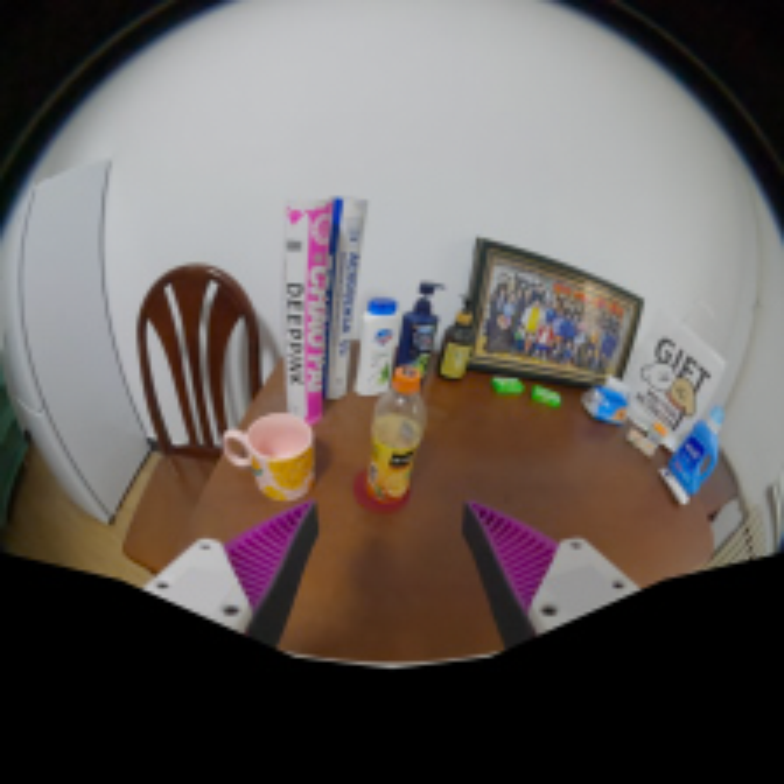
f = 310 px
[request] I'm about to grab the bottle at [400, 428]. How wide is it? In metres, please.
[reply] Around 0.057 meters, I'd say.
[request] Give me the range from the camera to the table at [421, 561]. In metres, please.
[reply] I'd estimate 0.368 meters.
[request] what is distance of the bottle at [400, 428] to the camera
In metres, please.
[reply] 0.342 meters, roughly.
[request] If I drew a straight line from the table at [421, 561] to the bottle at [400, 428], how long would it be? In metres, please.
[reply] It's about 0.194 meters.
